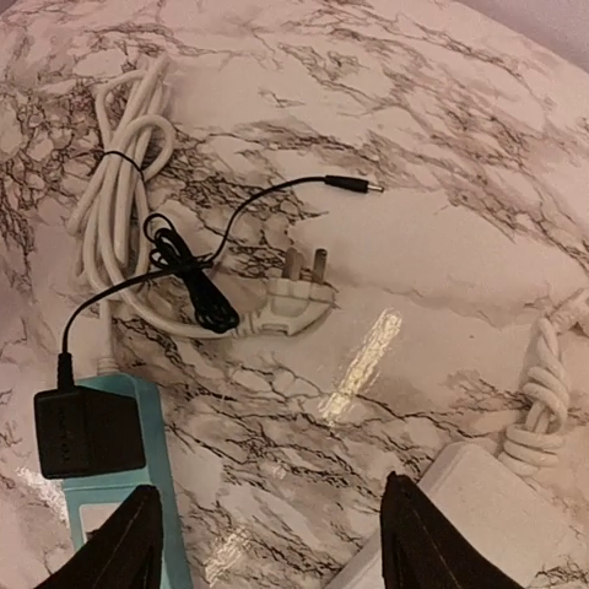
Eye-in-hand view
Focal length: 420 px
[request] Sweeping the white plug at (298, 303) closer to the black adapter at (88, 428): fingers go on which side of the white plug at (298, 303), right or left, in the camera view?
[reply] Right.
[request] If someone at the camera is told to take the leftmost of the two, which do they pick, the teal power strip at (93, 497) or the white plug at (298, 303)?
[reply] The teal power strip.
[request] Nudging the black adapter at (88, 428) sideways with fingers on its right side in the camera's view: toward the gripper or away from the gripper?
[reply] Away from the gripper.
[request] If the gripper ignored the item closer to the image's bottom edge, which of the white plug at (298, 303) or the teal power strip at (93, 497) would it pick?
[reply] The white plug.
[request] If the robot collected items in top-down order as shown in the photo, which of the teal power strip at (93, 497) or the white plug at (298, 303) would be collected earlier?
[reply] The white plug.
